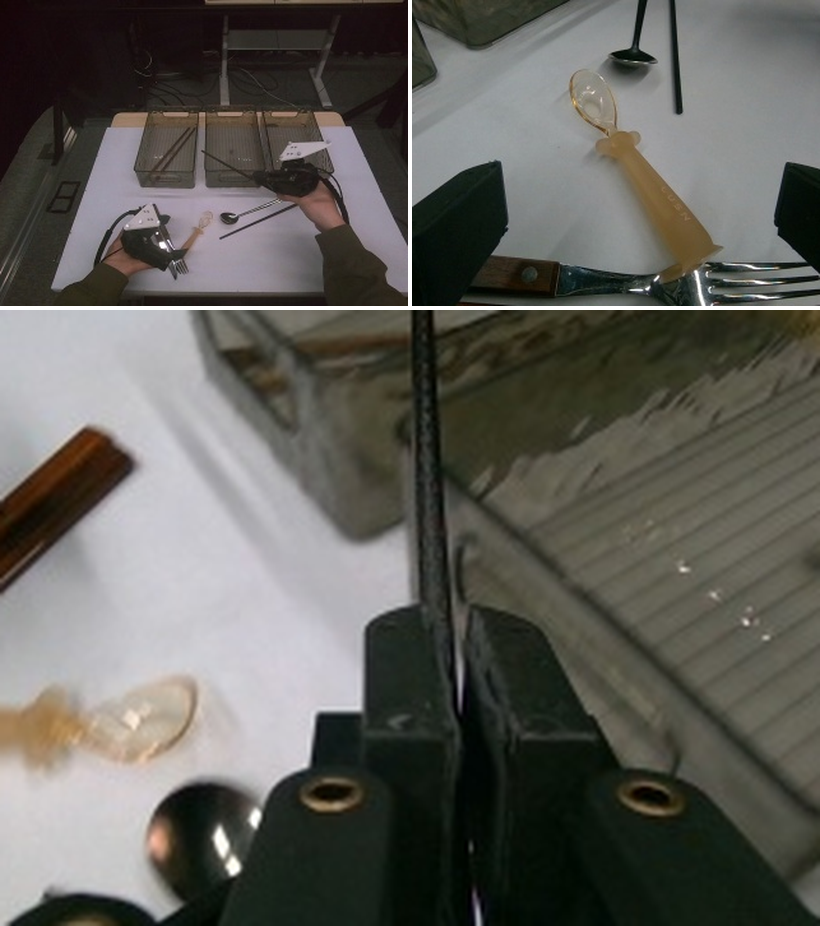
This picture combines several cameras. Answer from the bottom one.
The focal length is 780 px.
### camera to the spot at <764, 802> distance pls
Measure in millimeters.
161 millimeters

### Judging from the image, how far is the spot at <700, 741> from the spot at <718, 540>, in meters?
0.144 meters

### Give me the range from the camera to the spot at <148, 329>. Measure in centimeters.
40.8 centimeters

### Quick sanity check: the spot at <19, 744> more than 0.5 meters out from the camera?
Nope

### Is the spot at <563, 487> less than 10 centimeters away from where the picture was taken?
Nope

